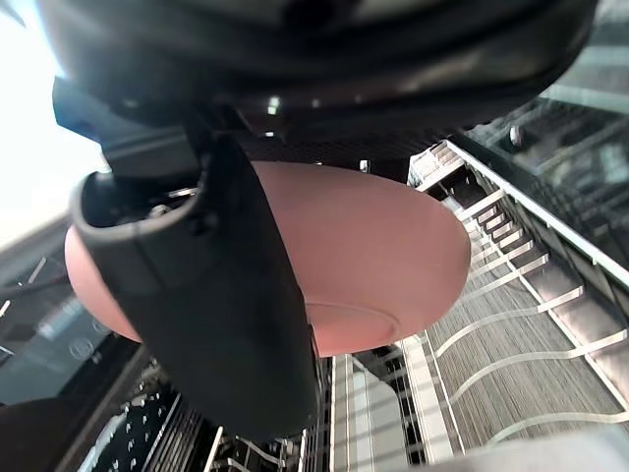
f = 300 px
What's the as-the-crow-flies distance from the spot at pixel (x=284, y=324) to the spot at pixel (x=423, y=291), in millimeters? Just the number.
53

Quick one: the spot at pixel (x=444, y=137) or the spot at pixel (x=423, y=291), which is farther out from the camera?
spot at pixel (x=423, y=291)

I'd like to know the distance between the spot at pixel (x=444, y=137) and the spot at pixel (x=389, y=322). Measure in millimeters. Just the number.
64

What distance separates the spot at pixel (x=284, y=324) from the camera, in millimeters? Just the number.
63

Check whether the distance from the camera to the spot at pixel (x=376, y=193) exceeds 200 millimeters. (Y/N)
N.

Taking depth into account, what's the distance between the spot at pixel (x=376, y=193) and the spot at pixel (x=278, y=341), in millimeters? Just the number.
47

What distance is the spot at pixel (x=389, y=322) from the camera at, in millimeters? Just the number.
104

